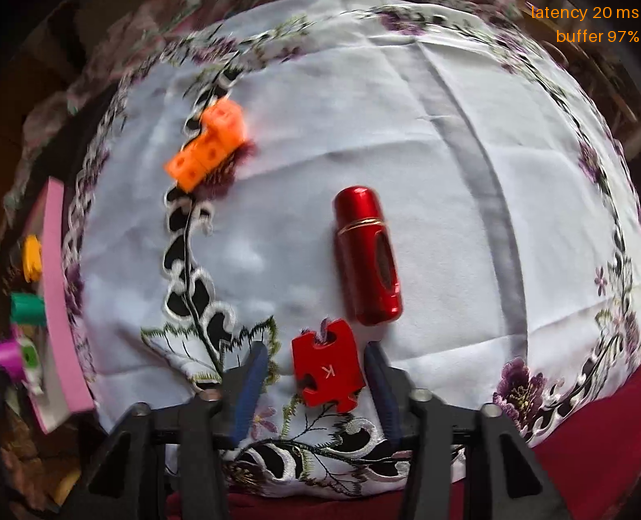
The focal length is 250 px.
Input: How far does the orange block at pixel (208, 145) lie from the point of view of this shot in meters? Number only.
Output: 0.146
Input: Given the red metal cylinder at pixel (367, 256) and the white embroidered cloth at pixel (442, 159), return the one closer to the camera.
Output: red metal cylinder
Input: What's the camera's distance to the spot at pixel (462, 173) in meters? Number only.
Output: 0.148
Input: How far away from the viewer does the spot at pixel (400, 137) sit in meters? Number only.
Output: 0.158
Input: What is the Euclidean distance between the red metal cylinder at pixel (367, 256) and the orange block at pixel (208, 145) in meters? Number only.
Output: 0.128
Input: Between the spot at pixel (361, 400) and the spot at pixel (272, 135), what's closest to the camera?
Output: spot at pixel (361, 400)
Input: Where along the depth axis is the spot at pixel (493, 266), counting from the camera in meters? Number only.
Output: 0.132
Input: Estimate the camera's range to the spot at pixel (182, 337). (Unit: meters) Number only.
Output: 0.135
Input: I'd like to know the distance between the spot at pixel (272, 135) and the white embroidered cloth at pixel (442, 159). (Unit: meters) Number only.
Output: 0.124
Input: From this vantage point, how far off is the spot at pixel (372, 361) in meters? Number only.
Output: 0.101
